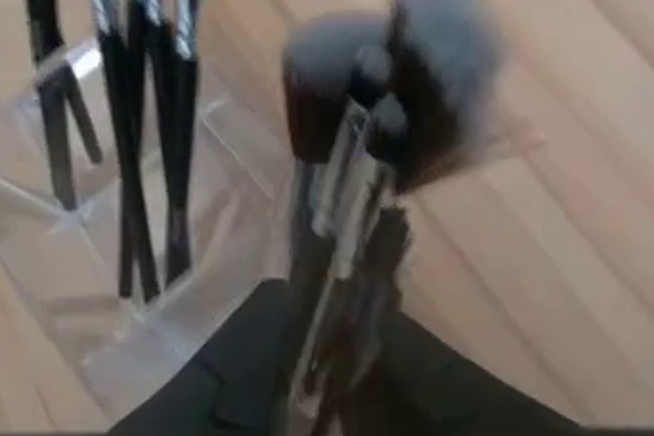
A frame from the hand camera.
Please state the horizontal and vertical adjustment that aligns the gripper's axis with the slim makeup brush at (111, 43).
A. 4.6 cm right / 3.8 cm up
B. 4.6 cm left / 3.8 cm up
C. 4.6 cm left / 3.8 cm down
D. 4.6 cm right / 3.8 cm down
B

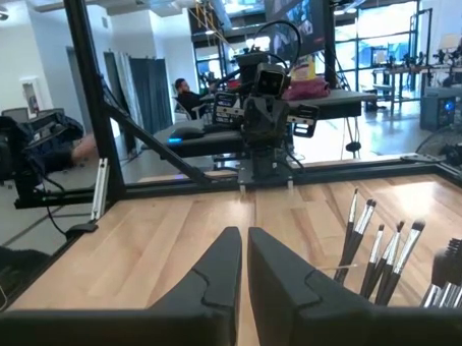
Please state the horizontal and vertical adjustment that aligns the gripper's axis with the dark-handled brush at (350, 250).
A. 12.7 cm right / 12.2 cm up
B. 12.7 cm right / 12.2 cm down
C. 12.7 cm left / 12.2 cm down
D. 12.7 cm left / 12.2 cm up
B

